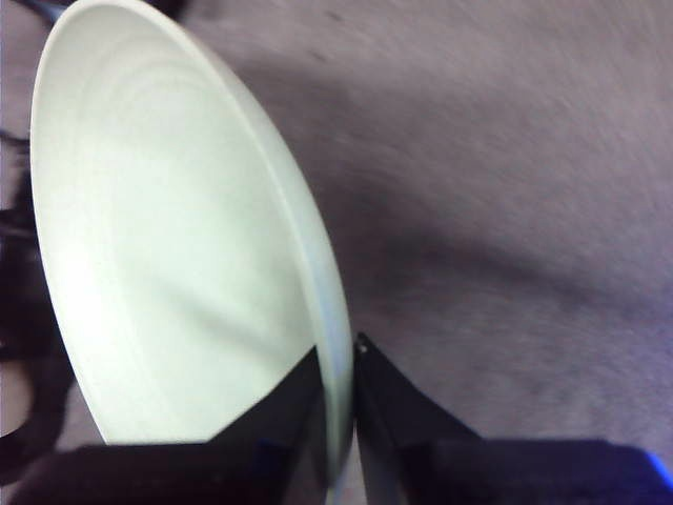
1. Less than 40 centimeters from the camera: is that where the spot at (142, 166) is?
Yes
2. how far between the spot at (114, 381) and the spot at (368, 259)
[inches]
About 5.3 inches
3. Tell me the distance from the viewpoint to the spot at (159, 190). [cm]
About 18.4 centimeters
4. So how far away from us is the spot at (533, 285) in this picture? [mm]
About 212 millimeters
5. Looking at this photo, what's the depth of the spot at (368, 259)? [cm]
About 25.2 centimeters
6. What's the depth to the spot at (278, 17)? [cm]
About 29.6 centimeters
